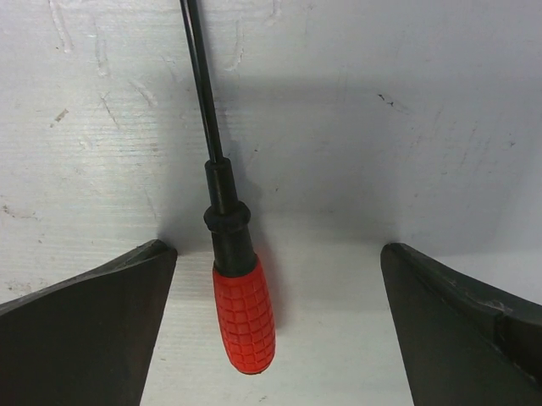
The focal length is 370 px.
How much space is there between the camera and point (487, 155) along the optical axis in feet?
0.402

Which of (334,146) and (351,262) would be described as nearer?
(334,146)

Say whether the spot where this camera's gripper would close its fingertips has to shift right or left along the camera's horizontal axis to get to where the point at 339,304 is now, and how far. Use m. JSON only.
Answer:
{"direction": "right", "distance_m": 0.029}

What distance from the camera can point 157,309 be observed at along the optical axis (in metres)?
0.133

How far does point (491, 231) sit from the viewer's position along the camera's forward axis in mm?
140

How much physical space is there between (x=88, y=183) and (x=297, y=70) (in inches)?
3.34

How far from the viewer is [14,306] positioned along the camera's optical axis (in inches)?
3.19

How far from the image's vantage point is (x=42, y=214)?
0.143 meters

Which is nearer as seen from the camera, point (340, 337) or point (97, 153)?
point (97, 153)

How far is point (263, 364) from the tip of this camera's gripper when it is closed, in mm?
53

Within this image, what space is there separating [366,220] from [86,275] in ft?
0.314

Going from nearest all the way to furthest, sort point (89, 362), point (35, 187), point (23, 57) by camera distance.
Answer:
1. point (89, 362)
2. point (23, 57)
3. point (35, 187)

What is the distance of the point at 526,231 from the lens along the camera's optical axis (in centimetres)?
14.0

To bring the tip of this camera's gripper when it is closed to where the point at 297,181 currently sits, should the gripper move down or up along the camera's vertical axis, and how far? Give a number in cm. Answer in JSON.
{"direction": "up", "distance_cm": 2.6}

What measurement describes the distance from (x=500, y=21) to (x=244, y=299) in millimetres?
122

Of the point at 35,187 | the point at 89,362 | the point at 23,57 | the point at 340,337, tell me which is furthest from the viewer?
the point at 340,337

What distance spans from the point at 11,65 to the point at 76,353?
0.088m

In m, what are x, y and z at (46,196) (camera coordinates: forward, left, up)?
(0.139, 0.084, 0.002)

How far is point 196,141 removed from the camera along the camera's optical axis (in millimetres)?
124

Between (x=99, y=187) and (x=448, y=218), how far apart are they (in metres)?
0.131

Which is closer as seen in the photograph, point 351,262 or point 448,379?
point 448,379

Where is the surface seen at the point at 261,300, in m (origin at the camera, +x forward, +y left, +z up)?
(0.145, 0.004, -0.038)

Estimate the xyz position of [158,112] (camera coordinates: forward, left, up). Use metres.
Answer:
(0.119, 0.036, 0.029)

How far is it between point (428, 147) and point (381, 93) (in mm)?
26

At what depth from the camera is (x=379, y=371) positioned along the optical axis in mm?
195

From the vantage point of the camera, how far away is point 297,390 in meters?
0.207

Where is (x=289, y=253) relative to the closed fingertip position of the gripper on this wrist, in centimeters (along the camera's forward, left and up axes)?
(0.1, -0.5, -0.2)
